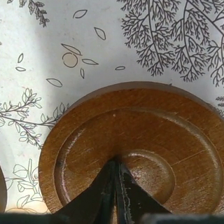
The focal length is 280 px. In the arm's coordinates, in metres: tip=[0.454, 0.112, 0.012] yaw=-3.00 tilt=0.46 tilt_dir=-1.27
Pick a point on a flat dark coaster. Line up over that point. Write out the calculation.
Flat dark coaster: at (170, 131)
Going straight down, the gripper lands at: (116, 162)
Error right in the image ≈ 0.028 m
Error up in the image ≈ 0.024 m
Image right, in the arm's axes = (cos(yaw), sin(yaw)) = (cos(-3.00), sin(-3.00)) = (-0.990, -0.141)
Image up, in the arm's axes = (-sin(yaw), cos(yaw)) = (0.141, -0.990)
Move = error right × image right + error up × image up = 0.028 × (-0.990, -0.141) + 0.024 × (0.141, -0.990) = (-0.024, -0.028) m
New position = tip + move = (0.454, 0.112) + (-0.024, -0.028) = (0.430, 0.084) m
Distance to move = √((-0.024)² + (-0.028)²) = 0.037 m
Already lined up (within 0.02 m)? 0.037 ≥ 0.02, so no
